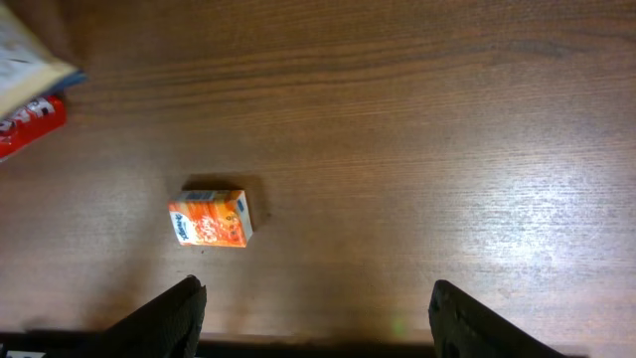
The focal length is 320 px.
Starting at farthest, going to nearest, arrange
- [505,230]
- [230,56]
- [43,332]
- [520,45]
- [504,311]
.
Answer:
[43,332], [504,311], [505,230], [230,56], [520,45]

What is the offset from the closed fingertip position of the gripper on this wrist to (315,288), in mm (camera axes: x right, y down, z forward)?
(1, 89, 266)

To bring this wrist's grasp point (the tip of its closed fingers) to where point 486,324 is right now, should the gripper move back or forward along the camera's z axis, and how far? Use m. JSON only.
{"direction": "back", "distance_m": 0.028}

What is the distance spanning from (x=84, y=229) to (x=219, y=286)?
0.18m

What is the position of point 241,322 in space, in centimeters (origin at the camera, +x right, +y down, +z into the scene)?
(-9.3, 18.3, 40.7)

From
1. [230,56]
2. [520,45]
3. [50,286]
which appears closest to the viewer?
[520,45]

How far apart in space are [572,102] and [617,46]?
0.135 feet

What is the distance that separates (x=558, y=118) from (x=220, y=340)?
1.476ft

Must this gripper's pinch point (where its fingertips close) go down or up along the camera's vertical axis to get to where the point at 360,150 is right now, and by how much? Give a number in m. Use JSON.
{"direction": "up", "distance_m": 0.059}

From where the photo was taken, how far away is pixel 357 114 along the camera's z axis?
268 mm

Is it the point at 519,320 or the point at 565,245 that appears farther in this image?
the point at 519,320

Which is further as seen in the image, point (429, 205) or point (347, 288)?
point (347, 288)

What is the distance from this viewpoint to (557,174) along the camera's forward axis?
0.26 metres

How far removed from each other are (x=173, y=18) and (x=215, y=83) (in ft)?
0.19

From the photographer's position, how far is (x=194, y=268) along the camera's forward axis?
1.249 feet

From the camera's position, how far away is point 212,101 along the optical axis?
11.23 inches

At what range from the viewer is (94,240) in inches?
15.36

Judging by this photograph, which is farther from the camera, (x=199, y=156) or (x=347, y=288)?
(x=347, y=288)

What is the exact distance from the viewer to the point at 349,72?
25.4 cm

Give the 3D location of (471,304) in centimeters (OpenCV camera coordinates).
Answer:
(3.7, 3.0, 7.5)

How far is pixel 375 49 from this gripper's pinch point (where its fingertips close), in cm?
20.4

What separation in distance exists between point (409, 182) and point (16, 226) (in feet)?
1.58

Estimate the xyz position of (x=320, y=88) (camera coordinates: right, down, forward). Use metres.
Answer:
(0.004, -0.073, 0.263)

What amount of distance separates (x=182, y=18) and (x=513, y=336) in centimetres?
29.2

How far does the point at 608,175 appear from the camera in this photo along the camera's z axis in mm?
253

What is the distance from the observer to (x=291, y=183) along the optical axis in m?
0.31

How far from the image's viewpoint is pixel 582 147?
9.75 inches
